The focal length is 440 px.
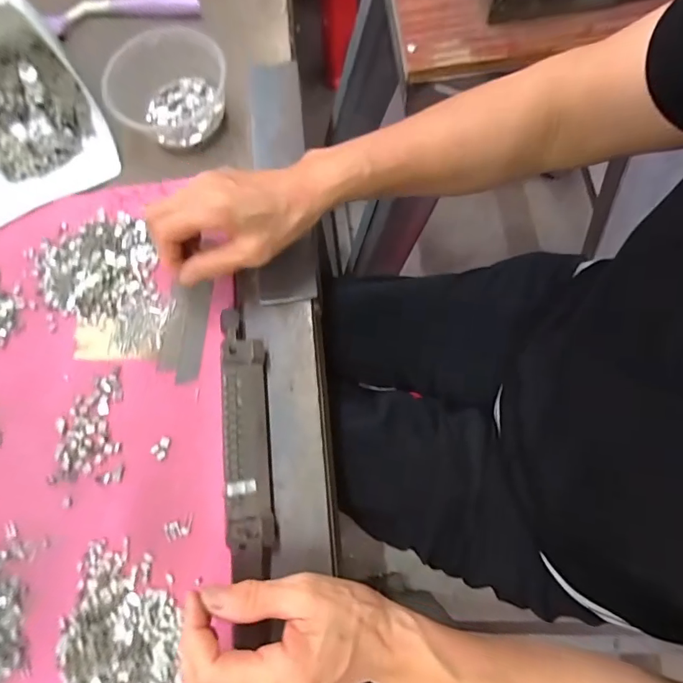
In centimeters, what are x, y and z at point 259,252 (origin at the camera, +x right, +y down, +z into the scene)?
(-5.9, -6.3, 31.6)

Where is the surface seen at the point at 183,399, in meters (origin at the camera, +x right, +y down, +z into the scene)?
(-0.124, 0.045, 0.345)

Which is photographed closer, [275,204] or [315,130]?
[275,204]

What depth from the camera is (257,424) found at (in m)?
0.337

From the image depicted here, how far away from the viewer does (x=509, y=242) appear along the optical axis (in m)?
1.114

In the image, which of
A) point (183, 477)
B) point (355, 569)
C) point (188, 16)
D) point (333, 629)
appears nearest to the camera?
point (333, 629)

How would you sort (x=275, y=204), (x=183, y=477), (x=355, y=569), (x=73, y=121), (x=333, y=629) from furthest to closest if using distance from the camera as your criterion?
(x=355, y=569) → (x=73, y=121) → (x=183, y=477) → (x=275, y=204) → (x=333, y=629)

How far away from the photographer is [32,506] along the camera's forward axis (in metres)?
0.332

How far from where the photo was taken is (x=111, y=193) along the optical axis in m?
0.400

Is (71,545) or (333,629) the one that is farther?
(71,545)

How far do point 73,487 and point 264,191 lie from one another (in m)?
0.262

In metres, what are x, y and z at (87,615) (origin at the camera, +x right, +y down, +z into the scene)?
(-0.175, 0.189, 0.305)

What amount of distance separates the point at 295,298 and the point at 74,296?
185 millimetres

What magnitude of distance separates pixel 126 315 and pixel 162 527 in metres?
0.170

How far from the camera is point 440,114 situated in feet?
1.115

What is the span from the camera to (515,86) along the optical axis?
0.334 meters

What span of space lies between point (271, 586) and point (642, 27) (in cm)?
41.6

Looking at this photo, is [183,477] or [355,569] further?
[355,569]

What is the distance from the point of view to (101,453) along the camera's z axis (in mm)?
337

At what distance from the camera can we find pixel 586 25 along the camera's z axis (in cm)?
47.1

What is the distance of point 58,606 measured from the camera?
0.312 metres

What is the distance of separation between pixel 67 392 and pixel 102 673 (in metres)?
0.198

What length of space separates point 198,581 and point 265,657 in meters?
0.097
